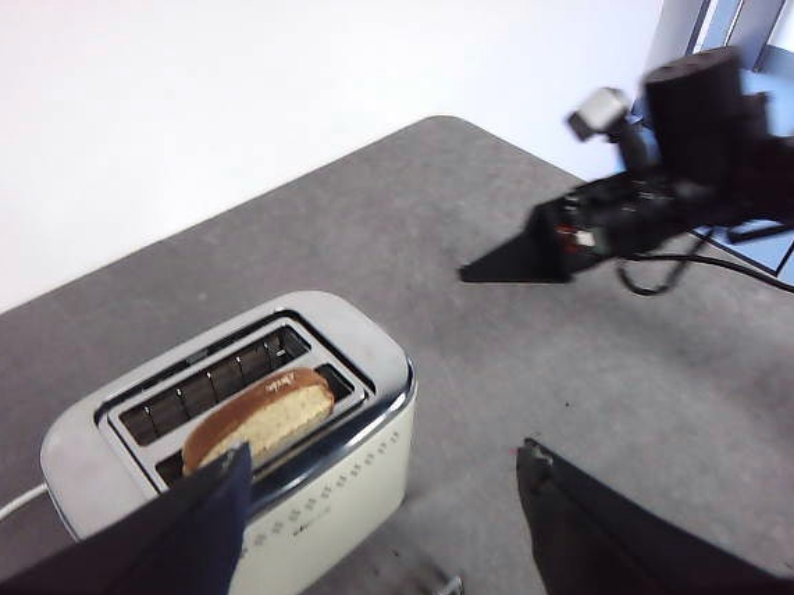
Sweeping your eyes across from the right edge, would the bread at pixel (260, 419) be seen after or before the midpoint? after
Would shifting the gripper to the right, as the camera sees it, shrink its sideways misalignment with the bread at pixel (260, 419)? no
